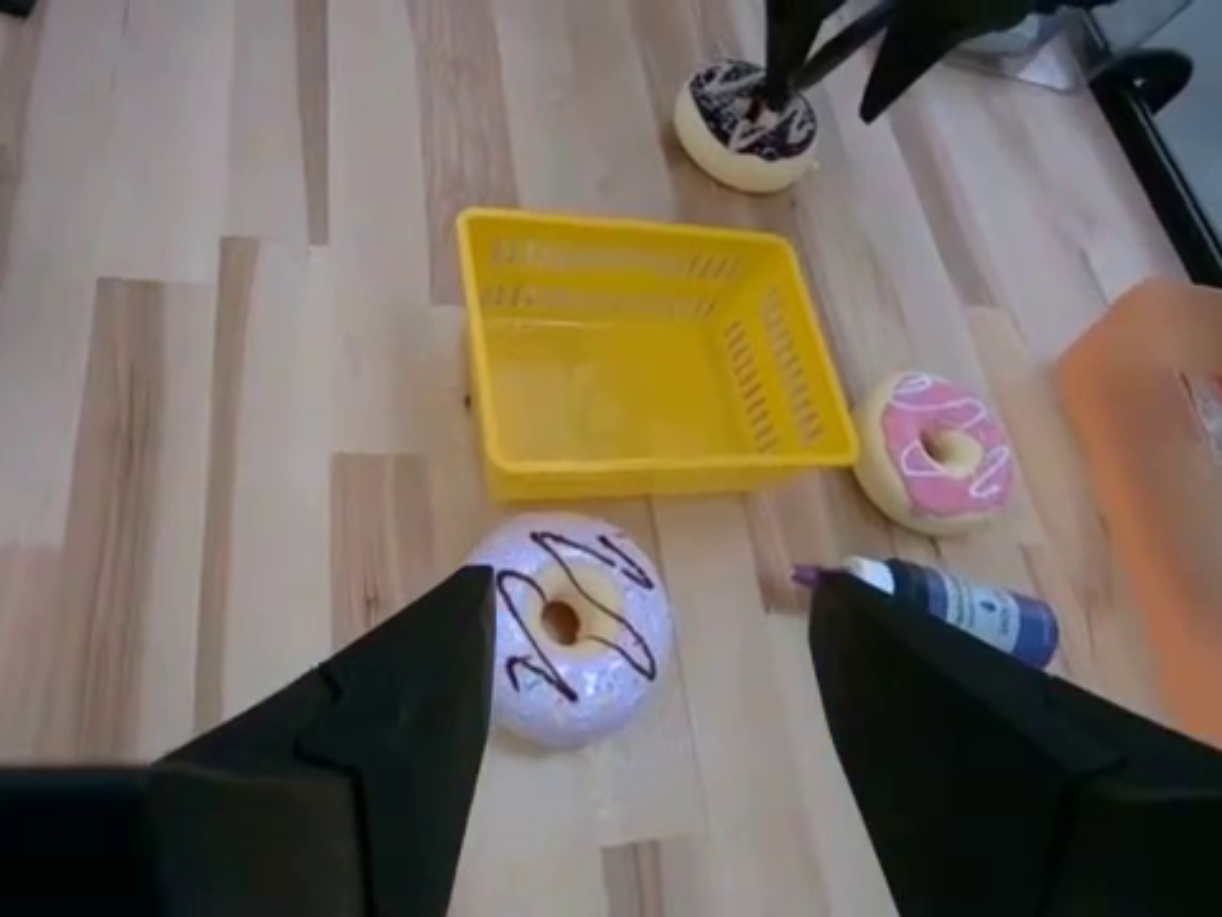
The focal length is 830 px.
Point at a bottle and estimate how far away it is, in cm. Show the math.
Pixel: (1011, 620)
Endpoints: (885, 560), (1057, 643)
Apparent size = √((1057 − 885)² + (643 − 560)²) = 191 px
Real size ≈ 8.4 cm
Distance from the camera = focal length × real size ÷ apparent size = 830 × 8.4 ÷ 191 = 36.5 cm
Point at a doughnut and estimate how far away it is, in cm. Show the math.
Pixel: (581, 599)
Endpoints: (557, 512), (593, 736)
Apparent size = √((593 − 557)² + (736 − 512)²) = 227 px
Real size ≈ 8.1 cm
Distance from the camera = focal length × real size ÷ apparent size = 830 × 8.1 ÷ 227 = 29.6 cm
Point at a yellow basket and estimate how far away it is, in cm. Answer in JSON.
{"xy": [655, 380], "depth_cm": 38.9}
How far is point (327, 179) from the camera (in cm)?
38.0
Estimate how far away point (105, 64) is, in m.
0.370
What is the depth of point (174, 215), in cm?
34.7
